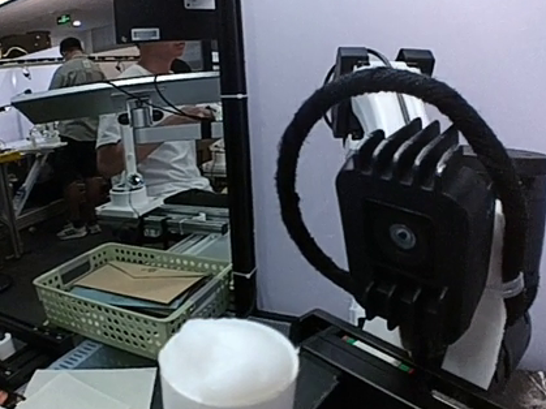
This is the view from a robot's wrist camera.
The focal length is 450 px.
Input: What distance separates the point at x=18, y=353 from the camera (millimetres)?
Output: 607 mm.
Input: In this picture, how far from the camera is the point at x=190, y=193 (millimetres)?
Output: 1363 mm.
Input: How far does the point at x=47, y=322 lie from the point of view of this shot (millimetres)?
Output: 687 mm.
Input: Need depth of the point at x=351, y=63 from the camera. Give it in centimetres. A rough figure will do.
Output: 39 cm.
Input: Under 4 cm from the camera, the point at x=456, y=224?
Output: No.
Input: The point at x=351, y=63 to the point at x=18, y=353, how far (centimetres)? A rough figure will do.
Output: 64 cm.
